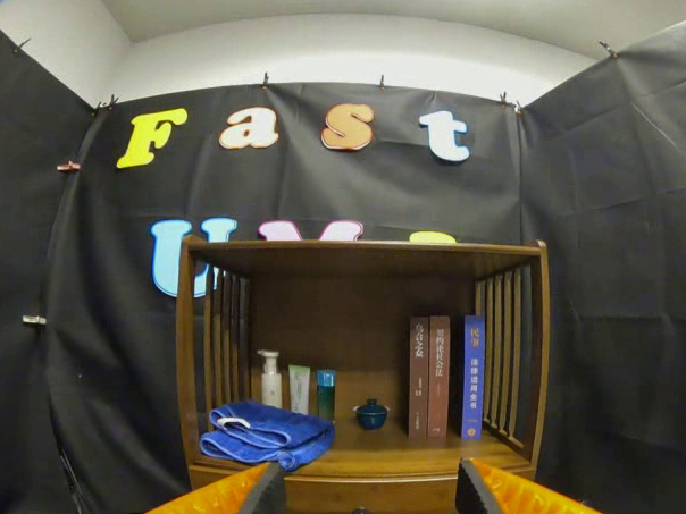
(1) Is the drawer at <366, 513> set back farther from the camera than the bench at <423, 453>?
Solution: No.
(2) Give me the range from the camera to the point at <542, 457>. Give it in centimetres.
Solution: Approximately 95 centimetres.
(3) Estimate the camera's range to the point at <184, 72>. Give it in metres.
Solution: Approximately 1.50 metres.
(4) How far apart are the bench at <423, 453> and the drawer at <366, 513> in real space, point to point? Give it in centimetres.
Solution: Approximately 17 centimetres.
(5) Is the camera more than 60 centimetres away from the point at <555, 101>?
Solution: Yes.
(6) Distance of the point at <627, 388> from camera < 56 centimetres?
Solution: No.
